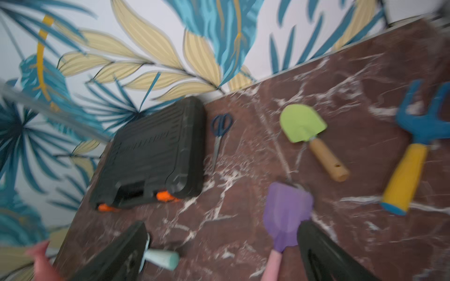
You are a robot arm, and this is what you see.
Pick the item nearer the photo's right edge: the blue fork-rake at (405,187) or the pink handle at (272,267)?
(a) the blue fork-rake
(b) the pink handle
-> a
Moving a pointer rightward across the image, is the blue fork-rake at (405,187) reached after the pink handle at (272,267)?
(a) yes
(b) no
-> a
